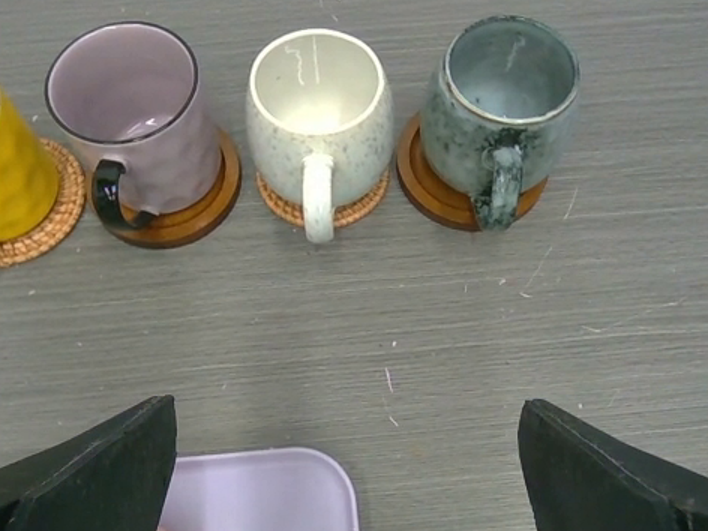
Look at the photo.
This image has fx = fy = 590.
need distance the woven-looking coaster at (x=9, y=252) to the purple cup at (x=123, y=87)
1. 0.139 meters
2. 0.079 meters
Answer: 1
Jaw opening for the white cup at (x=320, y=95)?
1. 0.032 meters
2. 0.052 meters
3. 0.019 meters
4. 0.087 meters
Answer: 4
How wide must the gripper open to fit around the purple cup at (x=123, y=87)?
1. 0.079 meters
2. 0.151 meters
Answer: 1
Which is at a greater distance from the camera, the lavender tray at (x=263, y=521) or the woven-looking coaster at (x=9, y=252)?
1. the woven-looking coaster
2. the lavender tray
Answer: 1
How far away does the purple cup at (x=123, y=87) sit from the point where this was shot?
1. 0.750 meters
2. 0.532 meters
3. 0.269 meters
4. 0.378 meters
Answer: 4
How long does the white cup at (x=320, y=95) measure from end to end?
1. 0.068 meters
2. 0.128 meters
3. 0.037 meters
Answer: 2
camera to the white cup at (x=320, y=95) distance pls
1. 0.253 meters
2. 0.366 meters
Answer: 2
